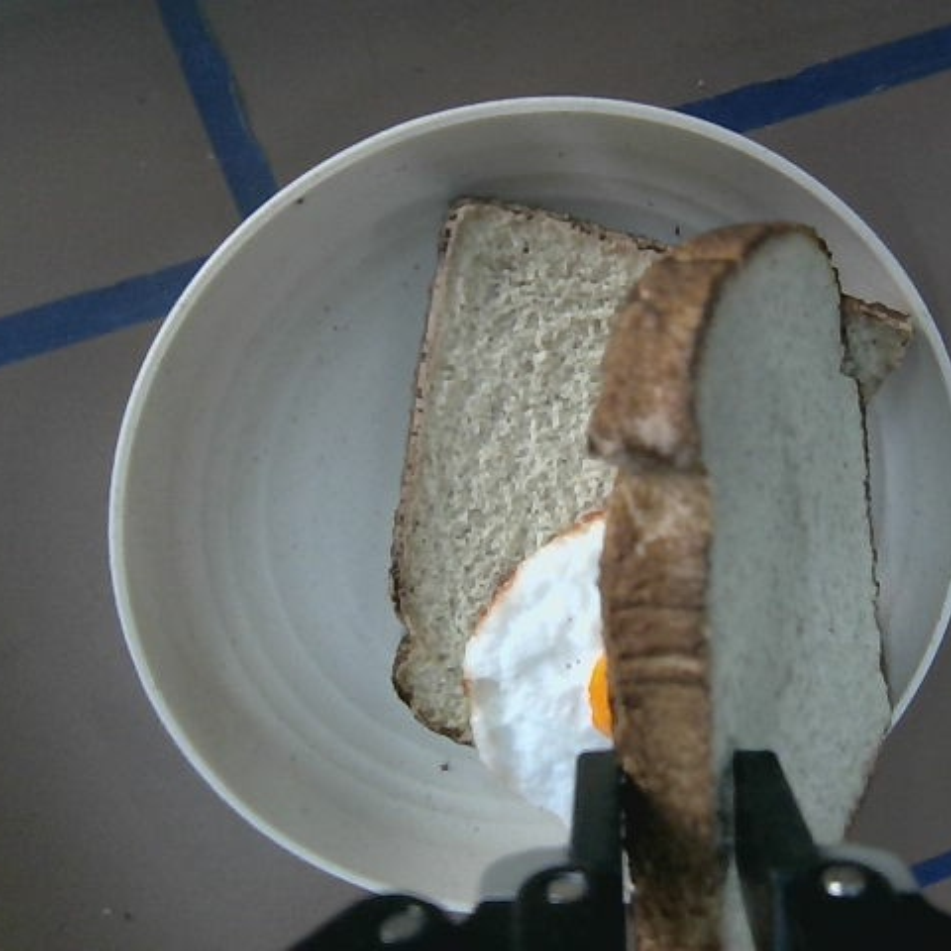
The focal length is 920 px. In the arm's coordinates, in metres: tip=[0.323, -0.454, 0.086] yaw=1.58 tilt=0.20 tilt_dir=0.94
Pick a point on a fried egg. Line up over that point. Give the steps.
Fried egg: pixel (535, 676)
Where the gripper would land: (678, 807)
Offset right in the image ≈ -0.020 m
Offset up in the image ≈ -0.005 m, ignoring height (the point only appears above the landing spot because of the viewpoint)
Image right, in the arm's axes = (cos(yaw), sin(yaw)) = (cos(1.58), sin(1.58)) = (-0.009, 1.000)
Image up, in the arm's axes = (-sin(yaw), cos(yaw)) = (-1.000, -0.009)
Move = offset right × image right + offset up × image up = -0.020 × (-0.009, 1.000) + (-0.005) × (-1.000, -0.009) = (0.005, -0.020) m
Target = tip + move = (0.323, -0.454) + (0.005, -0.020) = (0.328, -0.474) m
Length of the move = √(0.005² + (-0.020)²) = 0.021 m
Lined up to begin with (within 0.02 m)? 0.021 ≥ 0.02, so no
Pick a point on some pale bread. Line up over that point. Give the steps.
Pale bread: pixel (777, 595)
Where the gripper would land: (678, 807)
Offset right in the image ≈ 0.017 m
Offset up in the image ≈ 0.037 m
Image right, in the arm's axes = (cos(yaw), sin(yaw)) = (cos(1.58), sin(1.58)) = (-0.009, 1.000)
Image up, in the arm's axes = (-sin(yaw), cos(yaw)) = (-1.000, -0.009)
Move = offset right × image right + offset up × image up = 0.017 × (-0.009, 1.000) + 0.037 × (-1.000, -0.009) = (-0.037, 0.017) m
Target = tip + move = (0.323, -0.454) + (-0.037, 0.017) = (0.286, -0.437) m
Length of the move = √((-0.037)² + 0.017²) = 0.041 m
Lined up to begin with (within 0.02 m)? 0.041 ≥ 0.02, so no
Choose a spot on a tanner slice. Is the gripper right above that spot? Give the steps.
Tanner slice: pixel (520, 434)
Where the gripper would land: (678, 807)
Offset right in the image ≈ -0.021 m
Offset up in the image ≈ 0.054 m
Image right, in the arm's axes = (cos(yaw), sin(yaw)) = (cos(1.58), sin(1.58)) = (-0.009, 1.000)
Image up, in the arm's axes = (-sin(yaw), cos(yaw)) = (-1.000, -0.009)
Move = offset right × image right + offset up × image up = -0.021 × (-0.009, 1.000) + 0.054 × (-1.000, -0.009) = (-0.054, -0.021) m
Target = tip + move = (0.323, -0.454) + (-0.054, -0.021) = (0.269, -0.475) m
Length of the move = √((-0.054)² + (-0.021)²) = 0.058 m
Lined up (within 0.02 m)? 0.058 ≥ 0.02, so no
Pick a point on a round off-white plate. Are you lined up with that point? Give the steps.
Round off-white plate: pixel (230, 595)
Where the gripper would land: (678, 807)
Offset right in the image ≈ -0.090 m
Offset up in the image ≈ 0.018 m
Image right, in the arm's axes = (cos(yaw), sin(yaw)) = (cos(1.58), sin(1.58)) = (-0.009, 1.000)
Image up, in the arm's axes = (-sin(yaw), cos(yaw)) = (-1.000, -0.009)
Move = offset right × image right + offset up × image up = -0.090 × (-0.009, 1.000) + 0.018 × (-1.000, -0.009) = (-0.017, -0.090) m
Target = tip + move = (0.323, -0.454) + (-0.017, -0.090) = (0.306, -0.544) m
Length of the move = √((-0.017)² + (-0.090)²) = 0.092 m
Lined up (within 0.02 m)? 0.092 ≥ 0.02, so no
